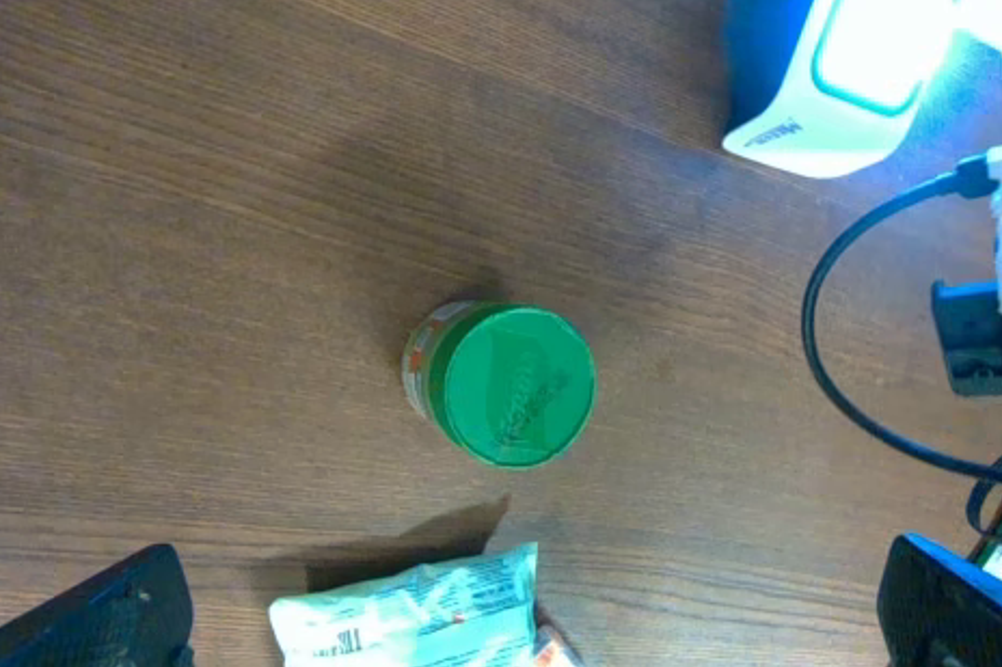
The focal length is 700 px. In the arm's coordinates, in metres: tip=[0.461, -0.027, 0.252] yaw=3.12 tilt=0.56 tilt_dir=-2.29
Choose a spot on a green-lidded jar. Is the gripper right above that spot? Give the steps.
Green-lidded jar: pixel (497, 355)
Going straight down, the gripper lands at: (335, 384)
Error right in the image ≈ 0.054 m
Error up in the image ≈ 0.019 m
Image right, in the arm's axes = (cos(yaw), sin(yaw)) = (cos(3.12), sin(3.12)) = (-1.000, 0.022)
Image up, in the arm's axes = (-sin(yaw), cos(yaw)) = (-0.022, -1.000)
Move = error right * image right + error up * image up = 0.054 * (-1.000, 0.022) + 0.019 * (-0.022, -1.000) = (-0.054, -0.018) m
Goal = tip + move = (0.461, -0.027) + (-0.054, -0.018) = (0.407, -0.045) m
Length of the move = sqrt((-0.054)^2 + (-0.018)^2) = 0.057 m
Lined up (within 0.02 m)? 0.057 >= 0.02, so no
